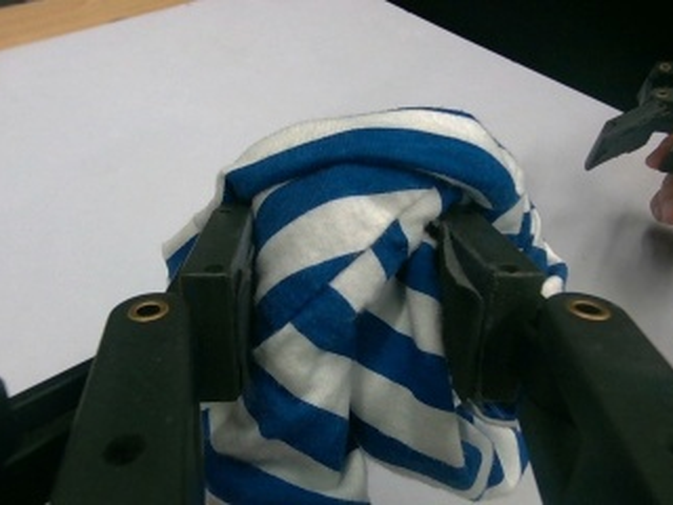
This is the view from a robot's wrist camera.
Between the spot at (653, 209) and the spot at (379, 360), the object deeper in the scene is the spot at (653, 209).
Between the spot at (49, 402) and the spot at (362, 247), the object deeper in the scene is the spot at (362, 247).
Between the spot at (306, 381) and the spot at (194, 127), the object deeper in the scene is the spot at (194, 127).
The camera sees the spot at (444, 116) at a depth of 0.097 m.
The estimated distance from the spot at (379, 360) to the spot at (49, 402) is 0.059 m.
